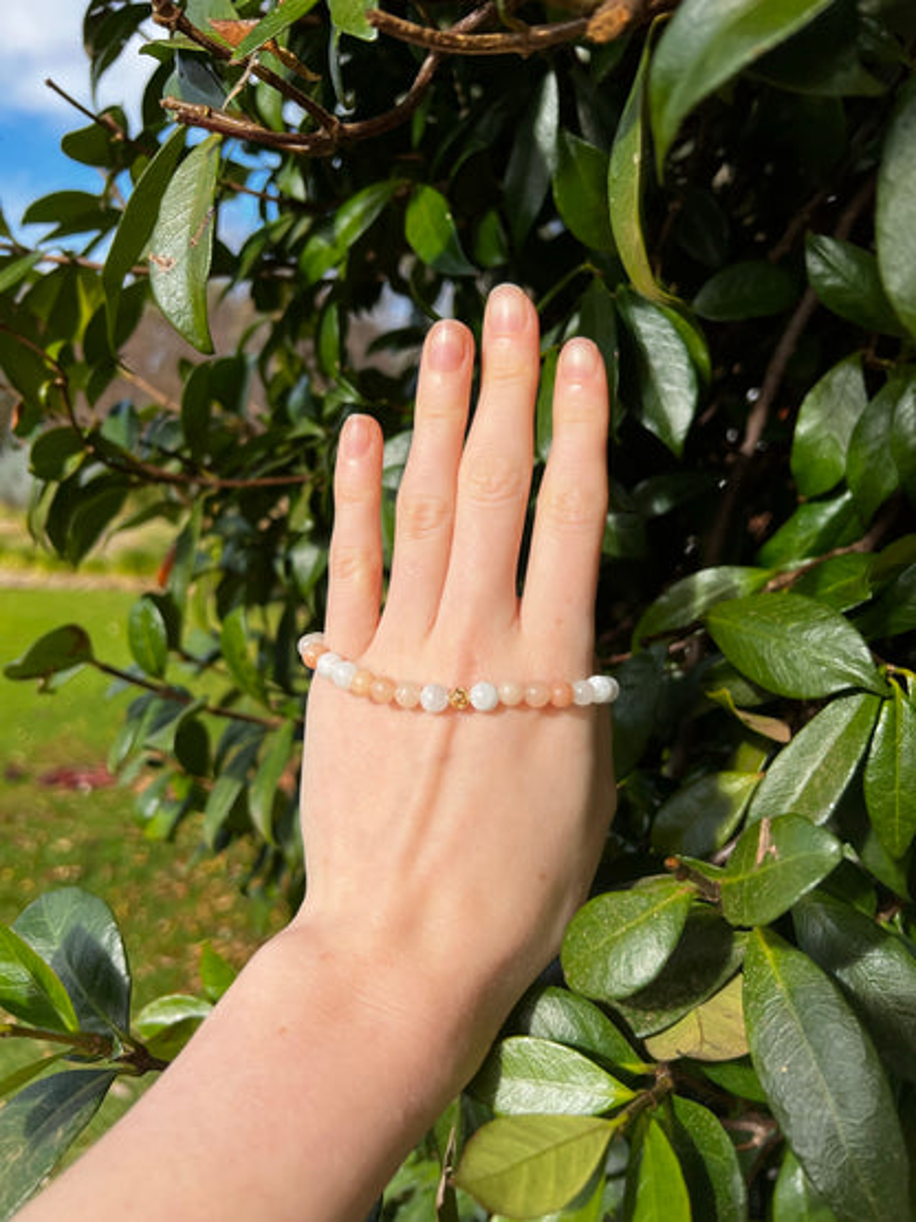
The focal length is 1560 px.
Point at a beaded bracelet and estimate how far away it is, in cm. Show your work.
Position in the image: (452, 694)
Edge pixels: (307, 666), (615, 699)
Size in pixels = sqrt((615 - 307)^2 + (699 - 666)^2) = 310 px
True size: about 8.4 cm
Distance = focal length * true size / size in pixels = 1560 * 8.4 / 310 = 42.3 cm
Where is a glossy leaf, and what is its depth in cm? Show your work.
Position in the image: (824, 1084)
Edge pixels: (758, 930), (884, 1220)
Size in pixels = sqrt((884 - 758)^2 + (1220 - 930)^2) = 316 px
True size: about 7.4 cm
Distance = focal length * true size / size in pixels = 1560 * 7.4 / 316 = 36.5 cm
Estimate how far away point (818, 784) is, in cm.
41.8
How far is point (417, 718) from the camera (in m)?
0.43
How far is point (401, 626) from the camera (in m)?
0.44
